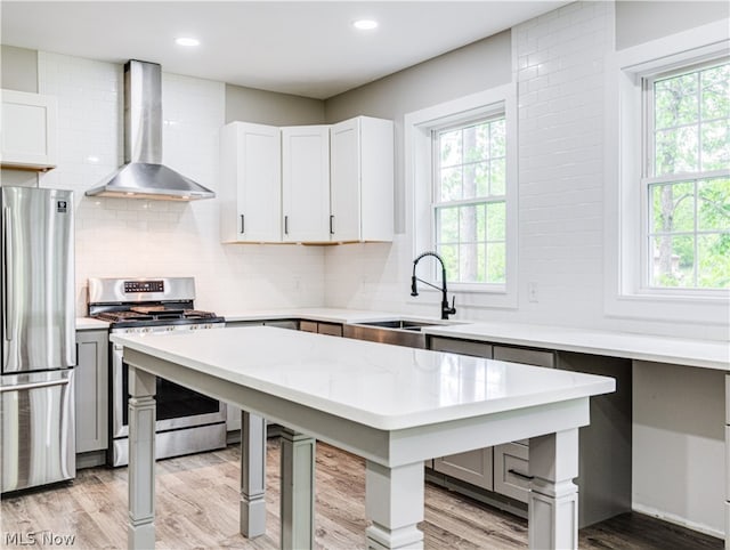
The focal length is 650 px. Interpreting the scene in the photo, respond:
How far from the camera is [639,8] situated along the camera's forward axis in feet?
10.6

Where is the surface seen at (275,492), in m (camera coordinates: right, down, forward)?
(-0.48, 1.18, 3.49)

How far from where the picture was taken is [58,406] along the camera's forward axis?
3.69 m

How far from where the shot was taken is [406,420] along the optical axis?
1309mm

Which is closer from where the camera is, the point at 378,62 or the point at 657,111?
the point at 657,111

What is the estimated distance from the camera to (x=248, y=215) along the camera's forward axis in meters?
4.87

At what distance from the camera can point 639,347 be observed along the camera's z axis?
2.66 m

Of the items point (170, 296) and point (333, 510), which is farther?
point (170, 296)

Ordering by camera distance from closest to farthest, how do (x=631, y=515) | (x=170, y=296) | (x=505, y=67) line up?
(x=631, y=515) → (x=505, y=67) → (x=170, y=296)

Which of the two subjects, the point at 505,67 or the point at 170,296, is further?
the point at 170,296

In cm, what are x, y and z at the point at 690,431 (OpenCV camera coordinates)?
(152, 73, 302)

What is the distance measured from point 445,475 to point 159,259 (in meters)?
2.62

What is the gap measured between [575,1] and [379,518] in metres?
3.14

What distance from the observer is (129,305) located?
4.54 meters

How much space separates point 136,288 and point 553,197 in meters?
2.90

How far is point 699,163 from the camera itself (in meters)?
3.12

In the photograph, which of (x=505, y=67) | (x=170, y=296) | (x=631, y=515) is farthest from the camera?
(x=170, y=296)

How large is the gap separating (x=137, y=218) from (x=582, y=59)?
3158 mm

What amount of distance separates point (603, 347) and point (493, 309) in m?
1.39

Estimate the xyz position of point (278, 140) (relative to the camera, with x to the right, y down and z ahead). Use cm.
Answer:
(-66, -103, 498)

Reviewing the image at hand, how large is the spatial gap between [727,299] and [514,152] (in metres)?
1.53

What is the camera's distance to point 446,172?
4629mm

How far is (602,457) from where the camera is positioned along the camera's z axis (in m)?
3.08
